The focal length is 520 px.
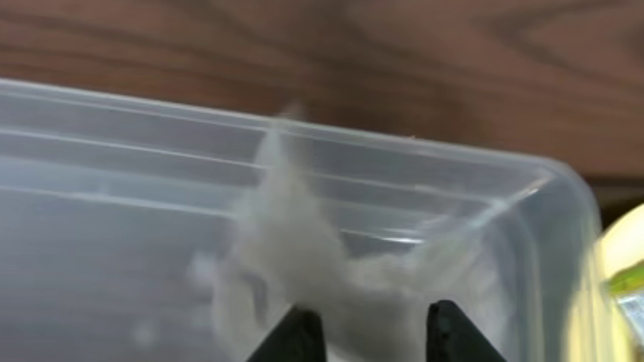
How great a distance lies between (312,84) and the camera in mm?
295

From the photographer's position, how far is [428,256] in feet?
0.789

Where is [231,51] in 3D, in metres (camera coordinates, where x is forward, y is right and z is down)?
(0.301, -0.052, -0.075)

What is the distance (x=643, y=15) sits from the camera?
326 millimetres

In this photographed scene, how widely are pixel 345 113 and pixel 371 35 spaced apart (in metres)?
0.057

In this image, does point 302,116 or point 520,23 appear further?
point 520,23

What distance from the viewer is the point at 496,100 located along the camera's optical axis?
0.977ft

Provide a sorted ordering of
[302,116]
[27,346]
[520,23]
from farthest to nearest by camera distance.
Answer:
[520,23]
[302,116]
[27,346]

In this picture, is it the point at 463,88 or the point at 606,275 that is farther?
the point at 463,88

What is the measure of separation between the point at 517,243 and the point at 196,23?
21.9 centimetres

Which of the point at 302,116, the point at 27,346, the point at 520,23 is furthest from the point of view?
the point at 520,23

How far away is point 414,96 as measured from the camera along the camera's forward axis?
0.971 feet

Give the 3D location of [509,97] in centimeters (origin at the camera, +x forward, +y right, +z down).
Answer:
(29.9, 11.3, -5.0)

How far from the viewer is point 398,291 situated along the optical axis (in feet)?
0.770

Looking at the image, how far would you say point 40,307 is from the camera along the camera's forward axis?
246mm

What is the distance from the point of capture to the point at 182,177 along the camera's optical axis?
10.16 inches

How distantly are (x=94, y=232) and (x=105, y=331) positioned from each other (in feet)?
0.151

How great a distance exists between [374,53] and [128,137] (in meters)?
0.145

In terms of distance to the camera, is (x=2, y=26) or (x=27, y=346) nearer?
(x=27, y=346)

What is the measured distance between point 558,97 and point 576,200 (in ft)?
0.520

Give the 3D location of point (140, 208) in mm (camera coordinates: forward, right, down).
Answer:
(257, -86, 13)

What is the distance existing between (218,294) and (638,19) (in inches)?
12.44

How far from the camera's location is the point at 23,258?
0.829 feet
